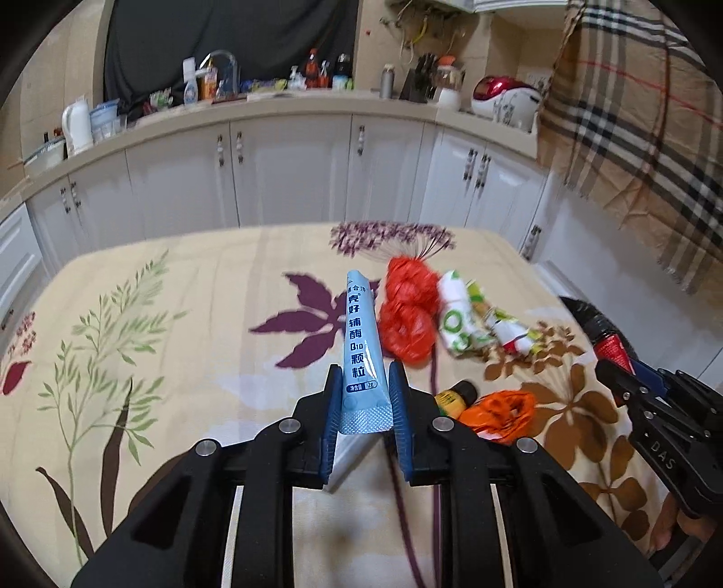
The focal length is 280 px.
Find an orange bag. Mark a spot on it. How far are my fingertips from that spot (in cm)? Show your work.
Where the fingertips would meet: pixel (365, 375), depth ≈ 13.1 cm
Orange bag: pixel (407, 329), depth ≈ 20.7 cm
Ahead = object depth − fingertip depth = 20.7 − 13.1 = 7.6 cm
Right of the fingertips ≈ 3.2 cm
Down from the fingertips ≈ -1.5 cm
Straight-line distance = √(ahead² + right² + down²) = √(7.6² + 3.2² + (-1.5)²) = 8.4 cm
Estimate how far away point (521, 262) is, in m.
0.338
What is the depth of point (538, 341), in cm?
23.3
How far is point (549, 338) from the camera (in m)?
0.236
